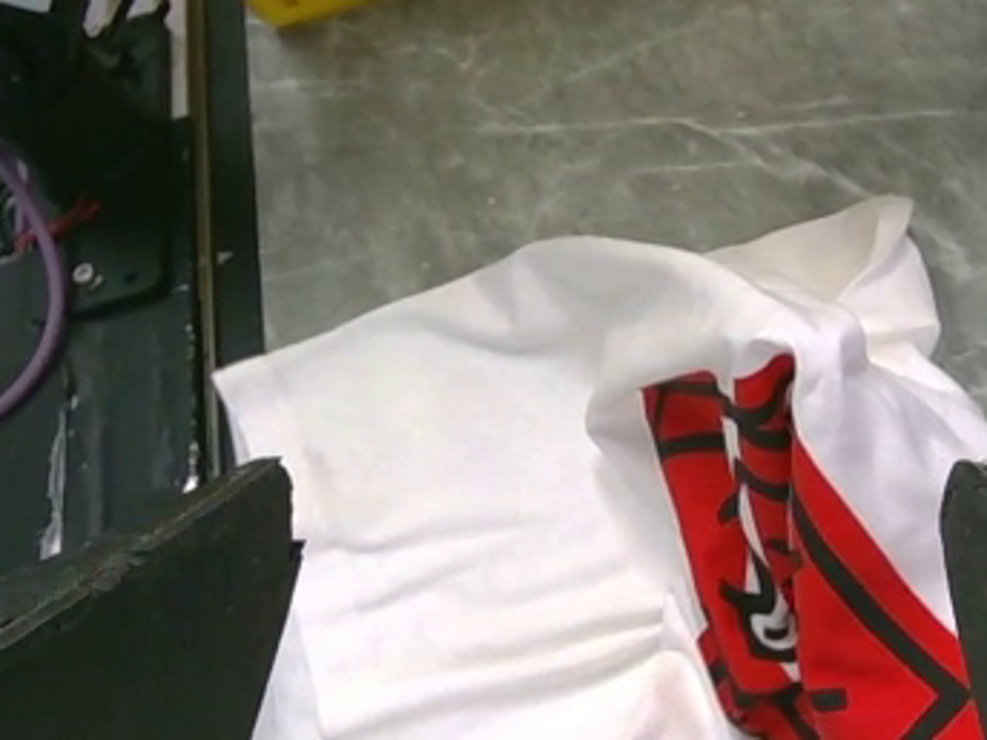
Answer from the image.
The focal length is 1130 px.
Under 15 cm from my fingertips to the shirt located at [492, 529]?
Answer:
no
